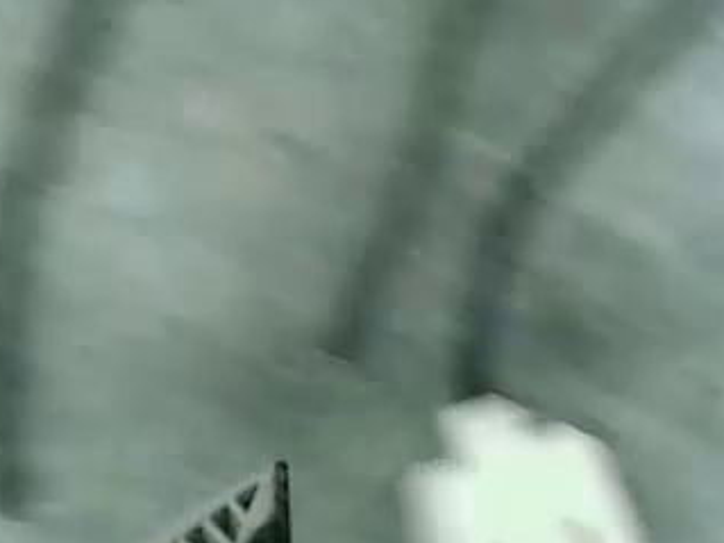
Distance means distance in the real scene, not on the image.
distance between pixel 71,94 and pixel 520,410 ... 9.0 centimeters
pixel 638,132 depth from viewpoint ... 18.5 centimeters
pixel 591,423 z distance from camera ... 17.8 centimeters
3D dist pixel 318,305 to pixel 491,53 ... 5.4 centimeters
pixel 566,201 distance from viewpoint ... 18.1 centimeters
